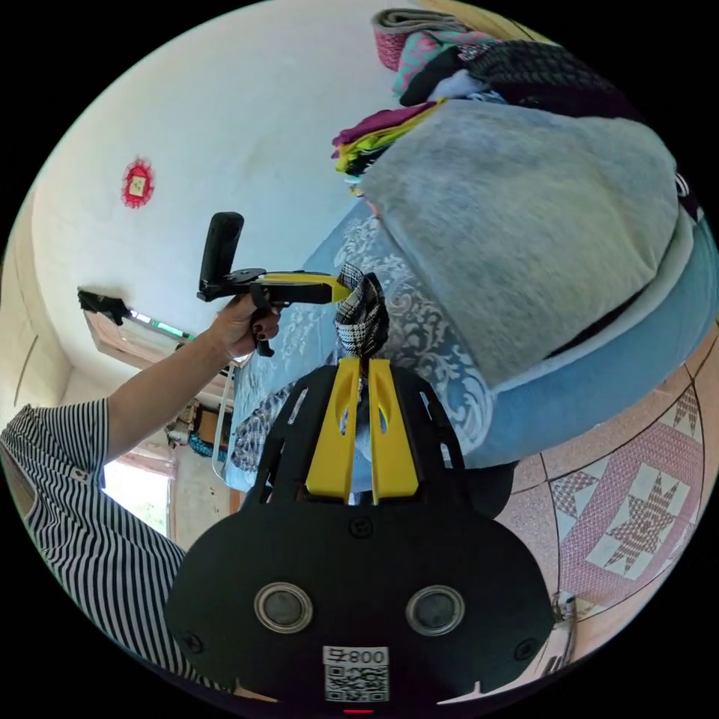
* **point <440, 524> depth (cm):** 4.4
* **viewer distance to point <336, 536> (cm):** 4.3
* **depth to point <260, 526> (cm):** 4.3
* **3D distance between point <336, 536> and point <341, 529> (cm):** 0.2
